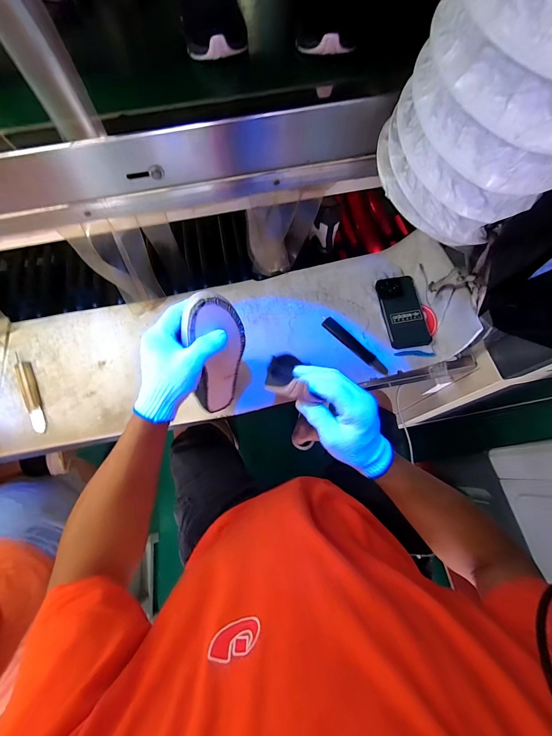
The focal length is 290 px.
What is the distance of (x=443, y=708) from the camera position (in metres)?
0.182

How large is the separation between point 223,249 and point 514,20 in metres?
0.666

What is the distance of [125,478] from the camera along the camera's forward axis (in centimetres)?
35.8

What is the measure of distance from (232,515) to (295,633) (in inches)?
13.93

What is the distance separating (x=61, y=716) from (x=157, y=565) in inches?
41.84

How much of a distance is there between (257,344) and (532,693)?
0.542m

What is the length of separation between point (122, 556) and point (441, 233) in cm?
58.2

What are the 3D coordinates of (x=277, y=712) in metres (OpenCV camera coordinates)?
(0.001, 0.211, 0.184)

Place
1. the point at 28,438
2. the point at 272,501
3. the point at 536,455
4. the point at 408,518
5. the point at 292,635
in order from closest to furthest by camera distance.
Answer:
the point at 292,635 < the point at 408,518 < the point at 272,501 < the point at 28,438 < the point at 536,455

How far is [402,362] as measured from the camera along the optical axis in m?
0.599

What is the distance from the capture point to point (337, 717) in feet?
0.580

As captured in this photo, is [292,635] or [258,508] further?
[258,508]

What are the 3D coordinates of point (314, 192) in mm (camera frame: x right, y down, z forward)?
(68, -308, 496)

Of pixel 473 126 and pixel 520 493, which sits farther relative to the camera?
pixel 520 493

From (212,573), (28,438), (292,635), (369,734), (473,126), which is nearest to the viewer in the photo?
(369,734)

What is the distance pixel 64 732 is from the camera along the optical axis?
0.194 meters

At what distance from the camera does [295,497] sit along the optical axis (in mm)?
467

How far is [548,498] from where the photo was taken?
2.035ft

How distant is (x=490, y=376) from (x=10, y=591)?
1.012 metres

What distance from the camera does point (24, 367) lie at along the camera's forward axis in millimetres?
613

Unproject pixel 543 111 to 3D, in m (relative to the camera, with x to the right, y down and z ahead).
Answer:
(0.213, -0.205, 0.228)

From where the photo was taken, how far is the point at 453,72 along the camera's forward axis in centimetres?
25.5

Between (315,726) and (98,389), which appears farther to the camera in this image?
(98,389)
